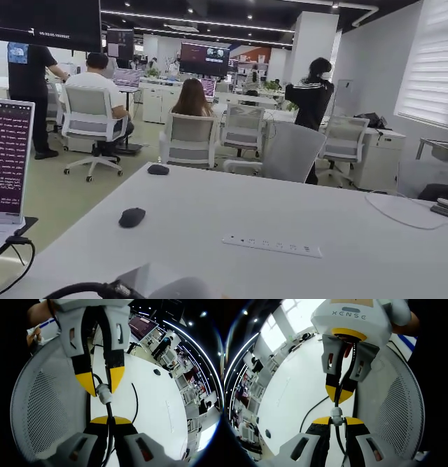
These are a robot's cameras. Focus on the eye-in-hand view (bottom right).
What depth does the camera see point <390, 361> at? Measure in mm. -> 150 millimeters
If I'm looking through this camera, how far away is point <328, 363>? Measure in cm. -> 11.6 centimeters
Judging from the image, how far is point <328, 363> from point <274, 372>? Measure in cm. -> 354.6 centimeters
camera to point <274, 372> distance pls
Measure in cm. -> 236.9 centimeters
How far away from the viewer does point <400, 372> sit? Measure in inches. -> 4.7 inches
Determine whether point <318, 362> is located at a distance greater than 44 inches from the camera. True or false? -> false
